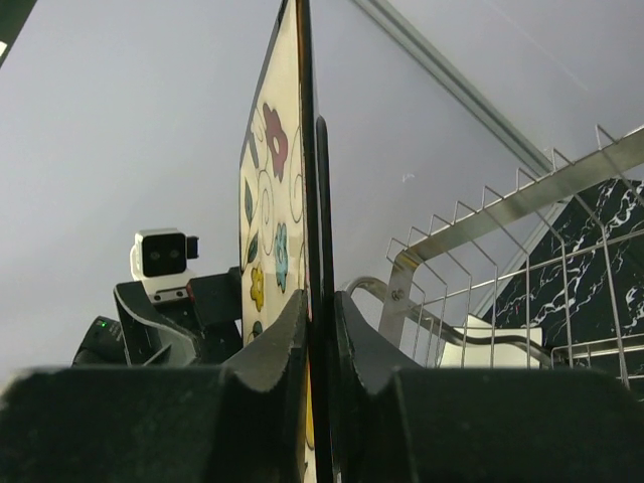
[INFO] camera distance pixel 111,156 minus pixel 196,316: 322 millimeters
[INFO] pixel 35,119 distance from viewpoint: 639 millimeters
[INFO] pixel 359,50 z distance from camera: 699 millimeters
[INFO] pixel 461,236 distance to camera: 384 millimeters
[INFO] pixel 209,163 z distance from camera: 703 millimeters
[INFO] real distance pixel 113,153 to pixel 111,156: 6 millimeters
